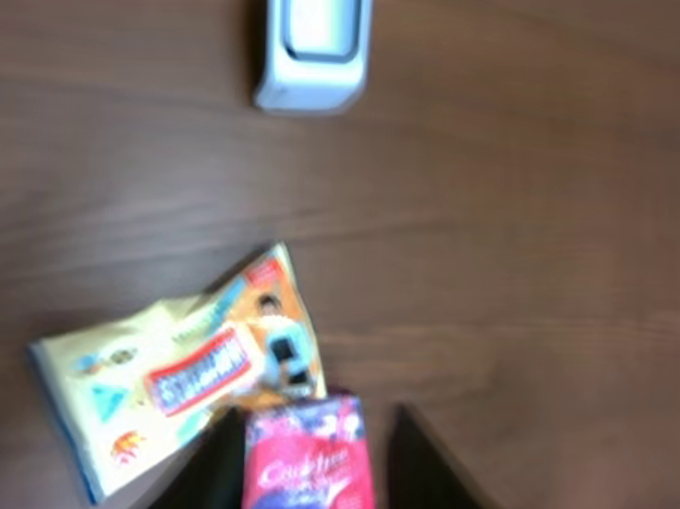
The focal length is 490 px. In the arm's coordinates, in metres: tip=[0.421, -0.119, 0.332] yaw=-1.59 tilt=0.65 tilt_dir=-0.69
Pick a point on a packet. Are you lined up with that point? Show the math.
Packet: at (210, 352)
Where the gripper would land, going straight down: (129, 311)
Offset right in the image ~ 0.058 m
Offset up in the image ~ -0.031 m
Image right, in the arm's axes = (cos(yaw), sin(yaw)) = (cos(-1.59), sin(-1.59)) = (-0.019, -1.000)
Image up, in the arm's axes = (-sin(yaw), cos(yaw)) = (1.000, -0.019)
Move = offset right * image right + offset up * image up = 0.058 * (-0.019, -1.000) + (-0.031) * (1.000, -0.019) = (-0.032, -0.057) m
Target = tip + move = (0.421, -0.119) + (-0.032, -0.057) = (0.389, -0.176) m
Length of the move = sqrt((-0.032)**2 + (-0.057)**2) = 0.065 m
Lined up (within 0.02 m)? 0.065 >= 0.02, so no
